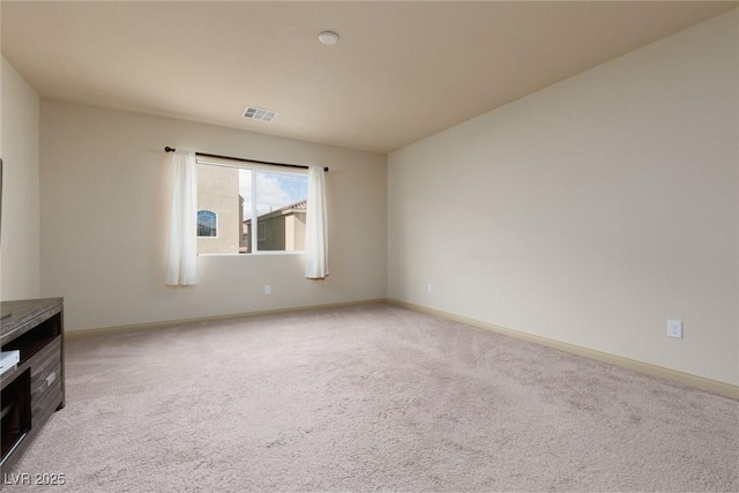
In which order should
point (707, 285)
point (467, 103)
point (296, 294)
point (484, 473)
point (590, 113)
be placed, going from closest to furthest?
point (484, 473)
point (707, 285)
point (590, 113)
point (467, 103)
point (296, 294)

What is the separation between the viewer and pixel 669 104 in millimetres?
2383

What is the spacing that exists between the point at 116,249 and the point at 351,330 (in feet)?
8.72

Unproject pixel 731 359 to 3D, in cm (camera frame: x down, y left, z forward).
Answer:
(71, -228, 213)

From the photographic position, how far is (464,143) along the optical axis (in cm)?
404

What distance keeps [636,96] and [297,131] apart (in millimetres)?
3425

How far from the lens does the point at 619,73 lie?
264 cm

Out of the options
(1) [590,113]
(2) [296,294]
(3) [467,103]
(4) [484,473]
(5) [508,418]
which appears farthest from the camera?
(2) [296,294]

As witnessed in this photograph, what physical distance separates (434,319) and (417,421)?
2455 millimetres

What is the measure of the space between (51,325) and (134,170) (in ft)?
7.44

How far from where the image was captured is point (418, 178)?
4.77 meters

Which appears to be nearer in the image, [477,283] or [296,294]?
[477,283]

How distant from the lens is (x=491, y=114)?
370 centimetres

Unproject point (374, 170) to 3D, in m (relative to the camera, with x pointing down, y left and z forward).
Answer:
(-1.19, -0.08, 5.31)

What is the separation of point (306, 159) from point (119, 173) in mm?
2146

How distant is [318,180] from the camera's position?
4676mm

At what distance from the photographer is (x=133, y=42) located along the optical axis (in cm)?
239

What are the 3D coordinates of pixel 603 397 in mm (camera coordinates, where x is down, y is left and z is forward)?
(941, -1454, 2109)

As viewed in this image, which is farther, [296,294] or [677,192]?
[296,294]

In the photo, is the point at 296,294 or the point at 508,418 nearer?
the point at 508,418

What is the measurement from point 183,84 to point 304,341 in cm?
260

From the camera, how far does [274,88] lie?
312cm

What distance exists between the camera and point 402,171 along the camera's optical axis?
201 inches
